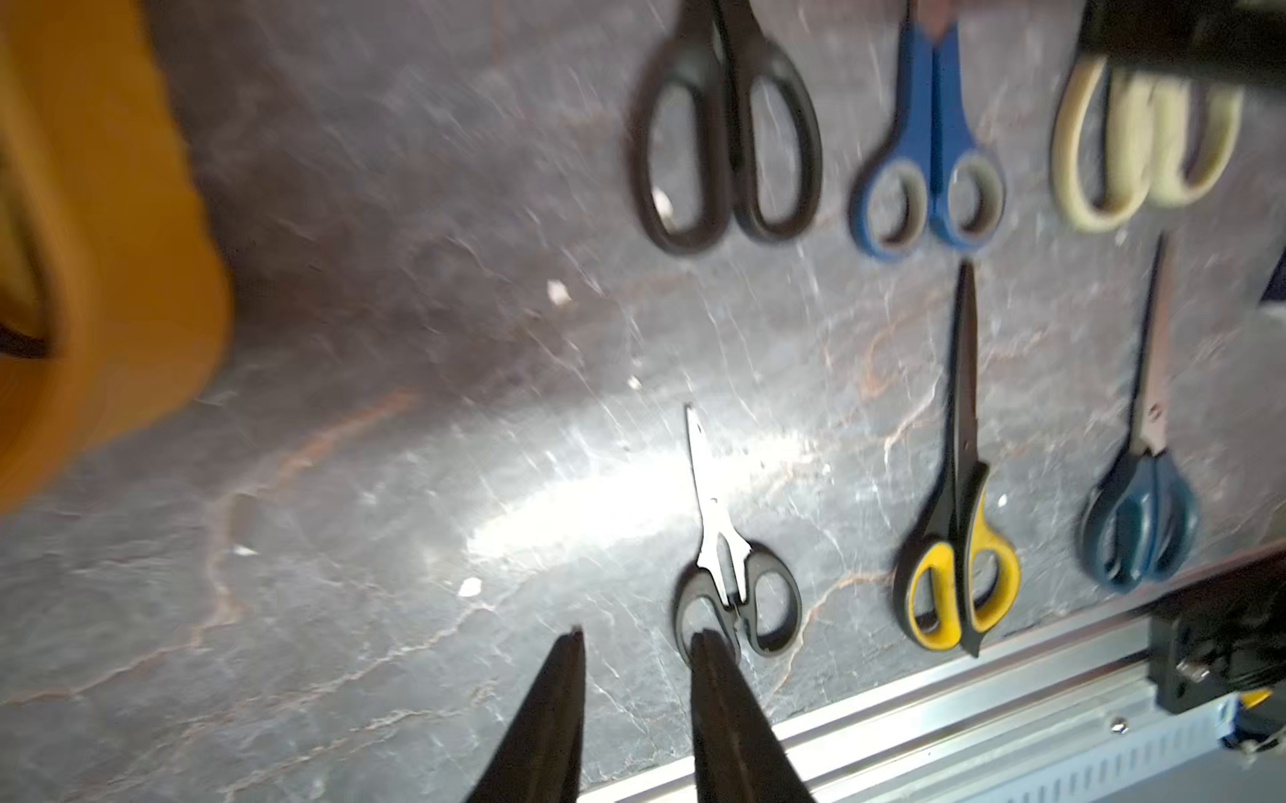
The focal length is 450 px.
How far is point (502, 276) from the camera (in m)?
0.16
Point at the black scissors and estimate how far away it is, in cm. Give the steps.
Position in the image: (717, 81)
Edge pixels: (635, 127), (818, 127)
Size in pixels = 818 - 635 = 183 px
Real size ~ 6.8 cm
Distance = focal length * real size / size in pixels = 450 * 6.8 / 183 = 16.7 cm
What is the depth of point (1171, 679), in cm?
26.4
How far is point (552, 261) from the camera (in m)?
0.16
